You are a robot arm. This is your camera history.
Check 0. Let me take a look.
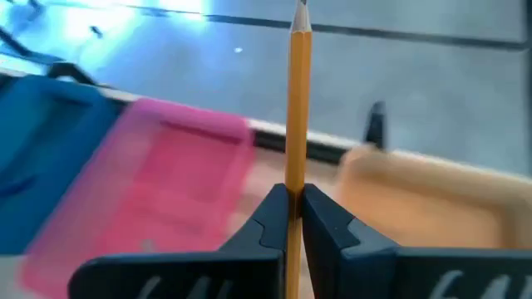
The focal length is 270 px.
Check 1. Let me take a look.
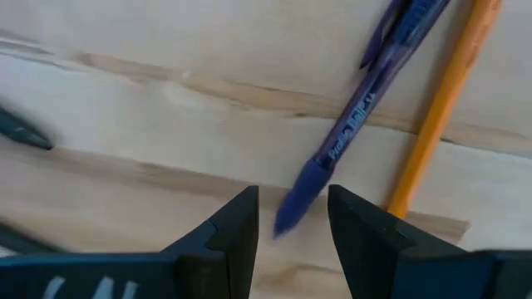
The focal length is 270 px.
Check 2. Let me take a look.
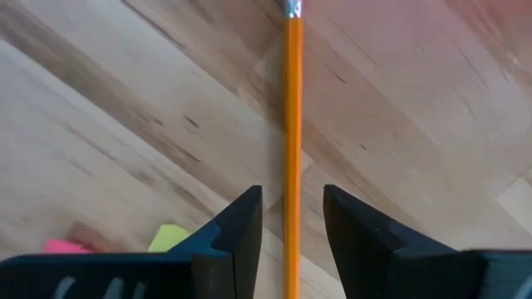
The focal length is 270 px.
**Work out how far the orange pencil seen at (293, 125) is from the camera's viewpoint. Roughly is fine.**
12 cm

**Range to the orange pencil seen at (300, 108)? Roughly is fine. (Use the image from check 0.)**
9 cm

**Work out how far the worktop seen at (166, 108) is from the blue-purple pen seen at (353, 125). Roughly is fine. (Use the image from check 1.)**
7 cm

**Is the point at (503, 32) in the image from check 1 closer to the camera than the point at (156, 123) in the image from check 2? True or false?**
true

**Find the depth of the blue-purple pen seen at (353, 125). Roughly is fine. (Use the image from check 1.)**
10 cm

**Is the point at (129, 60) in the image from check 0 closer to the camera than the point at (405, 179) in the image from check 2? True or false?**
false

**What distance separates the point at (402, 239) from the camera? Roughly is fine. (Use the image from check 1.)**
6 cm

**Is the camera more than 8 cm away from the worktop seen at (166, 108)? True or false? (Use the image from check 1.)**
true

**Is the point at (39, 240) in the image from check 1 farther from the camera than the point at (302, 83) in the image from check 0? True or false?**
true

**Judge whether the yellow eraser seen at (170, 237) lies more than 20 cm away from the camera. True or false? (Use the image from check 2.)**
false

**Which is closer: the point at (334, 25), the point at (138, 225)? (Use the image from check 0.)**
the point at (138, 225)

